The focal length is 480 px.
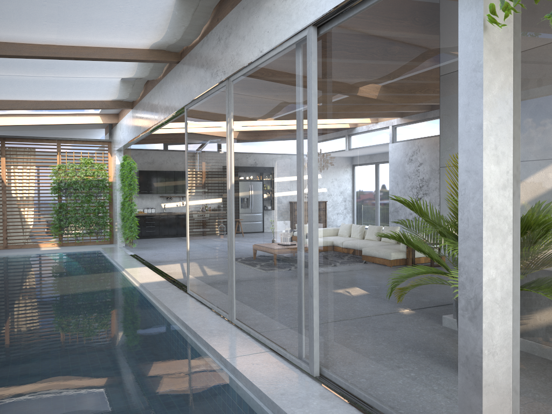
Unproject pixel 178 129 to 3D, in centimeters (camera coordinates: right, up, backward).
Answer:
(-282, 224, -1385)

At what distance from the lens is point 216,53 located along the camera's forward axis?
5635mm

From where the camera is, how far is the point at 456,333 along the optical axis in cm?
254

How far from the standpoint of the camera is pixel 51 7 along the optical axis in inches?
203

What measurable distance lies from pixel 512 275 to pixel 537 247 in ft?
0.98

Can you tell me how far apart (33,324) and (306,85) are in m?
4.28

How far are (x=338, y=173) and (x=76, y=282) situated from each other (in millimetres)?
6372

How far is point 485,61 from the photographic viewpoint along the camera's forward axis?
2.25 meters

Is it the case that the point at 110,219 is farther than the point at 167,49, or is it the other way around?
the point at 110,219

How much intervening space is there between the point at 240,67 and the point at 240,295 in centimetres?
241

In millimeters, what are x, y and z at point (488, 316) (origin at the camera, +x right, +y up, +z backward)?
(1017, -523, -2292)

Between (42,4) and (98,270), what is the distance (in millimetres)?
5867

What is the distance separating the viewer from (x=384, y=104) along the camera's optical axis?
3.04m

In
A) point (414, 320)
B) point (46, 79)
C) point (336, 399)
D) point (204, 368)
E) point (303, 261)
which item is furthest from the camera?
point (46, 79)

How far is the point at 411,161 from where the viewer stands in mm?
2831

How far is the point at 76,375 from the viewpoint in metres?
3.98

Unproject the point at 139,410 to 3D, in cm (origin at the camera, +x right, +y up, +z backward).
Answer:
(-95, -142, -333)

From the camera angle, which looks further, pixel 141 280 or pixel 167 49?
pixel 141 280

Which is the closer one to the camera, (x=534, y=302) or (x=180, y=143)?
(x=534, y=302)

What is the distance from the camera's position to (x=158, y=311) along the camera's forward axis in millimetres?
6195

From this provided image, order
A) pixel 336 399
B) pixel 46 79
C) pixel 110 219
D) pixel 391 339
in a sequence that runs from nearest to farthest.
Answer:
pixel 391 339
pixel 336 399
pixel 46 79
pixel 110 219

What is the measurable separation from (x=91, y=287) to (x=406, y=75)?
6627 mm

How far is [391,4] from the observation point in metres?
2.97
